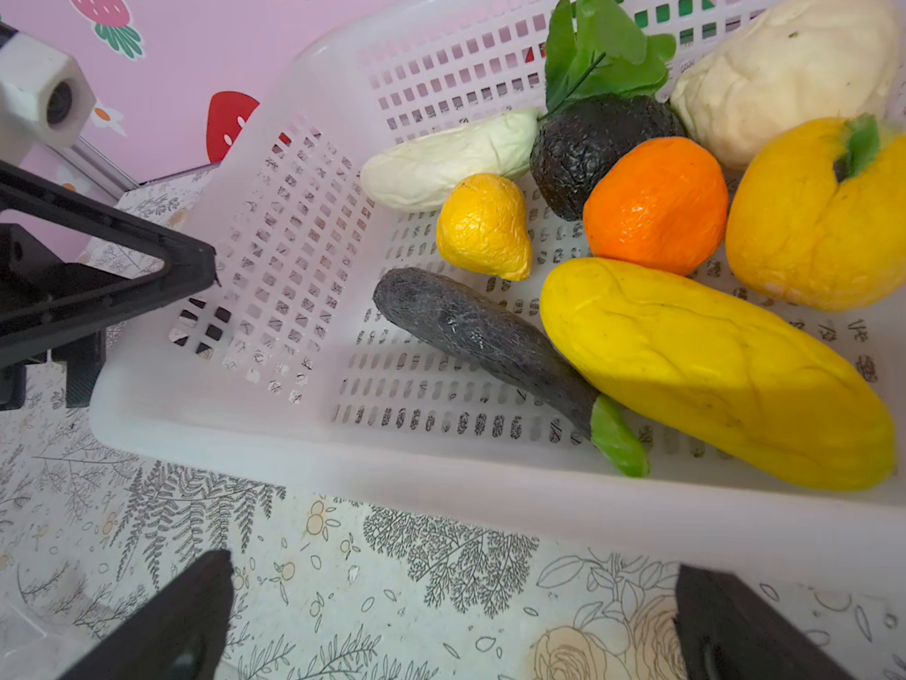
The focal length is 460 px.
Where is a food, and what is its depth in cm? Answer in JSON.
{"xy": [437, 308], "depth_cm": 22.4}
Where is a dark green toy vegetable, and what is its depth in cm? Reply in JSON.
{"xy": [600, 127], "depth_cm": 21.8}
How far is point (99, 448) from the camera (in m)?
0.368
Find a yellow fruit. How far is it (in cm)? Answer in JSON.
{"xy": [686, 353], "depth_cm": 15.3}
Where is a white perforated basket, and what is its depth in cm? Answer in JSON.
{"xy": [269, 382], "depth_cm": 25.9}
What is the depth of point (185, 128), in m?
0.580
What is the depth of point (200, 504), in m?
0.291
